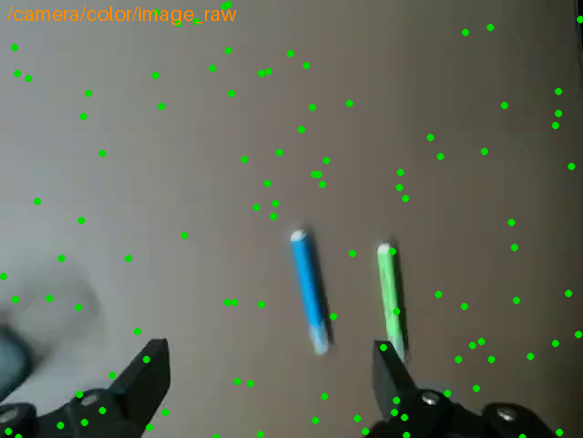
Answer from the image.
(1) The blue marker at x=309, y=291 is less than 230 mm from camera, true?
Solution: No.
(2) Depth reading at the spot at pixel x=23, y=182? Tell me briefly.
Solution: Estimated at 329 mm.
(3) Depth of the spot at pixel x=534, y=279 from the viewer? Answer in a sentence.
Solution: Its depth is about 394 mm.
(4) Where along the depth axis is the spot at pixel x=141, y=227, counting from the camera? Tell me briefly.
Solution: Estimated at 346 mm.
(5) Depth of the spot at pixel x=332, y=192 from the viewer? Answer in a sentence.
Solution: I'd say 358 mm.
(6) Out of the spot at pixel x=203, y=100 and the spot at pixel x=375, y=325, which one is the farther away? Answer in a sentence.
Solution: The spot at pixel x=375, y=325 lies farther out.
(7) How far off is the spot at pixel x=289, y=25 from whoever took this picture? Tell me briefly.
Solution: 328 mm, roughly.
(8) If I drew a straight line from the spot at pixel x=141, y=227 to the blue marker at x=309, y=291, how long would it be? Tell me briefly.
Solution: Best guess: 180 mm.
